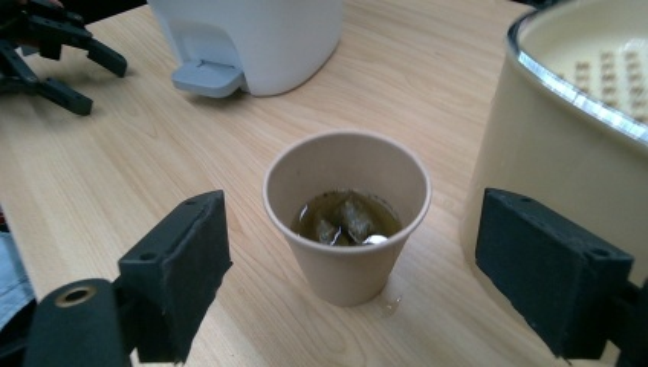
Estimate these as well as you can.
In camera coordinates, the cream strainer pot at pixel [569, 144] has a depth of 0.114 meters.
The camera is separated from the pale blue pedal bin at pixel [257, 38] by 0.287 meters.
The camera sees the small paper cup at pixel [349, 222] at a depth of 0.184 meters.
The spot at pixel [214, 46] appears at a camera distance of 0.310 meters.
